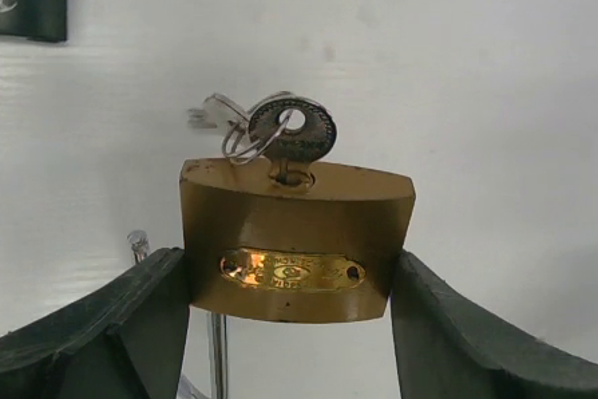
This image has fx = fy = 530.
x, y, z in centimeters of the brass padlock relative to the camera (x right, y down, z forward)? [-0.3, 0.9, 12.7]
